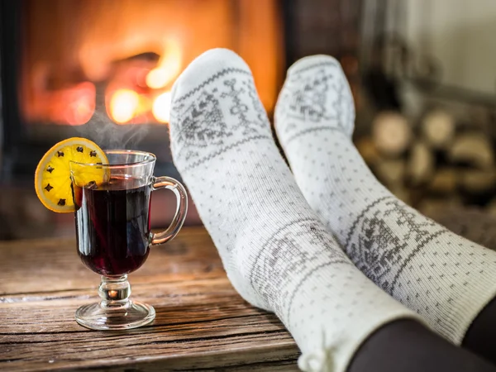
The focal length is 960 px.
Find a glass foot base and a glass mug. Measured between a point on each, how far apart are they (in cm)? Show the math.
Glass foot base: at (115, 316), depth: about 80.5 cm
Glass mug: at (119, 232), depth: about 78.6 cm
Gap in the image plane: about 7.1 cm
Depth gap = 80.5 - 78.6 = 1.9 cm
Total distance = sqrt(gap in the image plane^2 + depth gap^2) = sqrt(7.1^2 + 1.9^2) = 7.3 cm
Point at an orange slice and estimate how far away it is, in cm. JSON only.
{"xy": [60, 172], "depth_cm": 80.9}
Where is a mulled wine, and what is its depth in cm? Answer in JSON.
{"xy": [113, 225], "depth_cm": 78.4}
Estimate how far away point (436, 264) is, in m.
0.781
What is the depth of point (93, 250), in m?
0.791
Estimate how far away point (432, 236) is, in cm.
80.6
